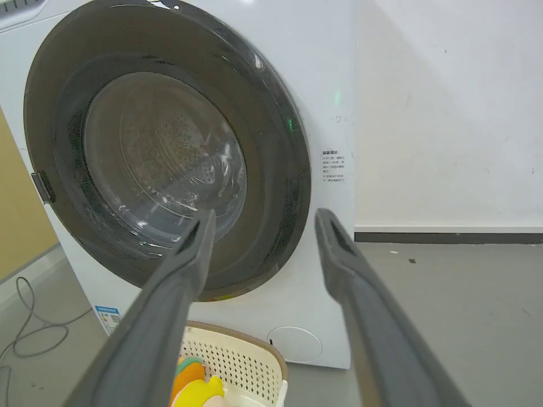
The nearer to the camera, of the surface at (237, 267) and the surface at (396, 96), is the surface at (237, 267).
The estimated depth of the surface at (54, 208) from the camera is 49.4 cm.
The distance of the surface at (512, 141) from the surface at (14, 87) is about 118.0 cm.
